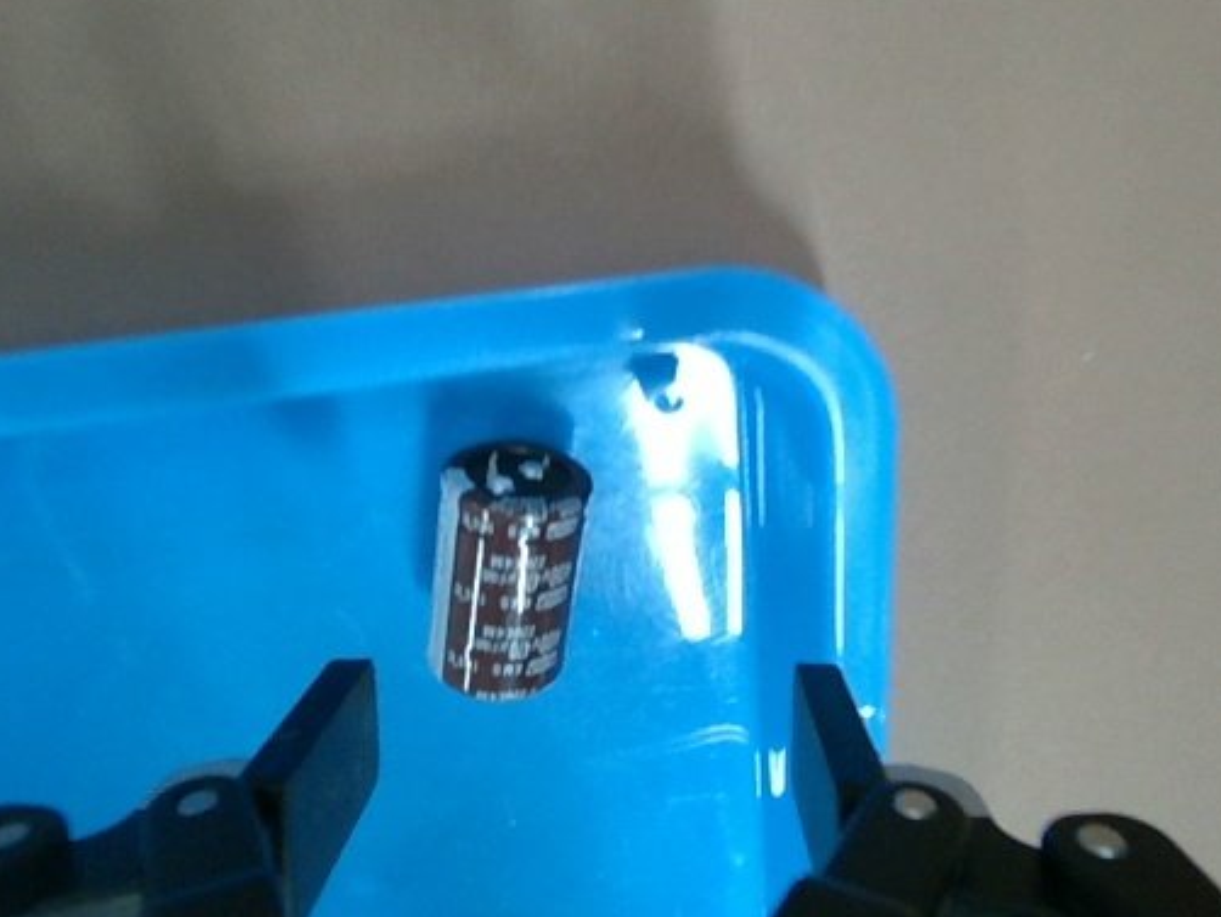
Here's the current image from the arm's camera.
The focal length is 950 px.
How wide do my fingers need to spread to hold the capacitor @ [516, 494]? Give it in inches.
about 1.1 inches
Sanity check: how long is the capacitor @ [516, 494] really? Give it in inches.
about 2.1 inches
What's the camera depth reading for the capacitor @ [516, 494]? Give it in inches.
about 7.2 inches
